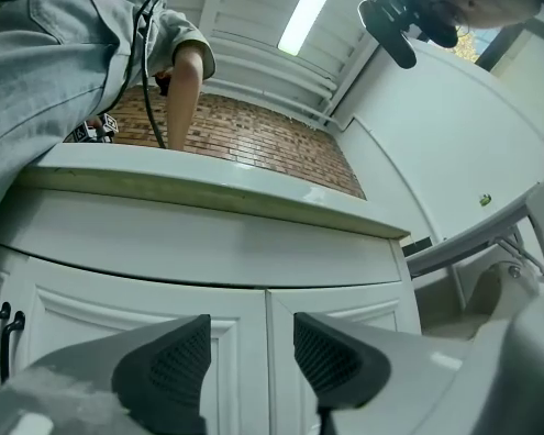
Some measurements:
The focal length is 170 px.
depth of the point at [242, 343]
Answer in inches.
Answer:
5.2
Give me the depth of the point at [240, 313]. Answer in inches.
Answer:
5.7
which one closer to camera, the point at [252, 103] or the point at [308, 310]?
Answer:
point at [308, 310]
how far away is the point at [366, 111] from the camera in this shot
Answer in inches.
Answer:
60.9
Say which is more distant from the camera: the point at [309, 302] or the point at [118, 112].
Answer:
point at [118, 112]
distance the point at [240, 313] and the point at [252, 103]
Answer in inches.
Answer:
75.2
